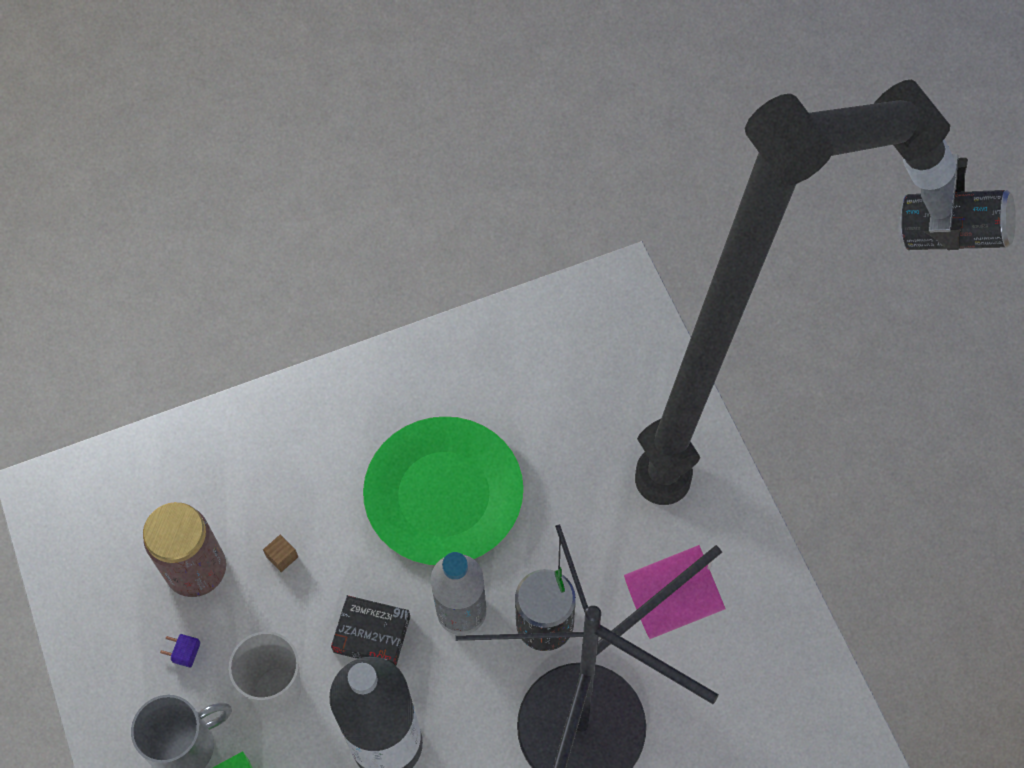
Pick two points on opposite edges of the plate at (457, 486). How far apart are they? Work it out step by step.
Real span ≈ 20.9 cm
Edge pixels: (364, 501), (521, 477)
Span in pixels = √((521 - 364)² + (501 - 477)²) = 159 px
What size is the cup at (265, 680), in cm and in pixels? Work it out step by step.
Real span ≈ 9.2 cm
Edge pixels: (265, 631), (265, 709)
Span in pixels = 709 - 631 = 78 px
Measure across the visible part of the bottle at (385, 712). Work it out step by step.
Real span ≈ 8.4 cm
Edge pixels: (339, 726), (413, 705)
Span in pixels = √((413 - 339)² + (726 - 705)²) = 77 px
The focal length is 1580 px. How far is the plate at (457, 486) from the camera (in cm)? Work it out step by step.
Distance from the camera = focal length × real span / span in pixels = 1580 × 20.9 / 159 = 207.7 cm
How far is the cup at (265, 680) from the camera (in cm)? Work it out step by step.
Distance from the camera = focal length × real span / span in pixels = 1580 × 9.2 / 78 = 186.4 cm
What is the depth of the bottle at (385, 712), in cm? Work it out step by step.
Distance from the camera = focal length × real span / span in pixels = 1580 × 8.4 / 77 = 172.4 cm
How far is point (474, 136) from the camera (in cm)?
331.0
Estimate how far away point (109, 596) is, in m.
2.038
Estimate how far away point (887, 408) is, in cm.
302.3
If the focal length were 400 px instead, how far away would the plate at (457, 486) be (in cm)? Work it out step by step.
Distance from the camera = focal length × real span / span in pixels = 400 × 20.9 / 159 = 52.6 cm
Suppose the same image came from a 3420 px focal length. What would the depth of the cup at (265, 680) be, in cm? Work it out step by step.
Distance from the camera = focal length × real span / span in pixels = 3420 × 9.2 / 78 = 403.4 cm
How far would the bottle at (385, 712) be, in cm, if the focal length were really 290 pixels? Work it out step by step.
Distance from the camera = focal length × real span / span in pixels = 290 × 8.4 / 77 = 31.6 cm
